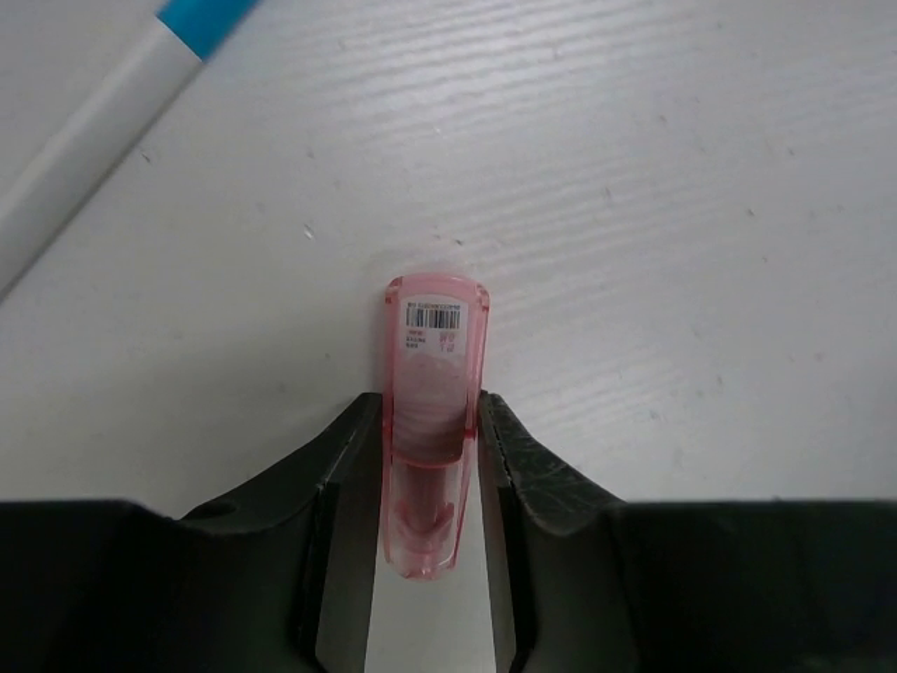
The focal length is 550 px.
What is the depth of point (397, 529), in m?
0.15
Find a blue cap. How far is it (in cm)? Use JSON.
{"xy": [203, 24], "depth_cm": 12.4}
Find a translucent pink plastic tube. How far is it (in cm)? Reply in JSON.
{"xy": [437, 311], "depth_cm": 13.7}
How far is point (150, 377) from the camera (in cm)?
14.2
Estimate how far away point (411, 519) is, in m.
0.15
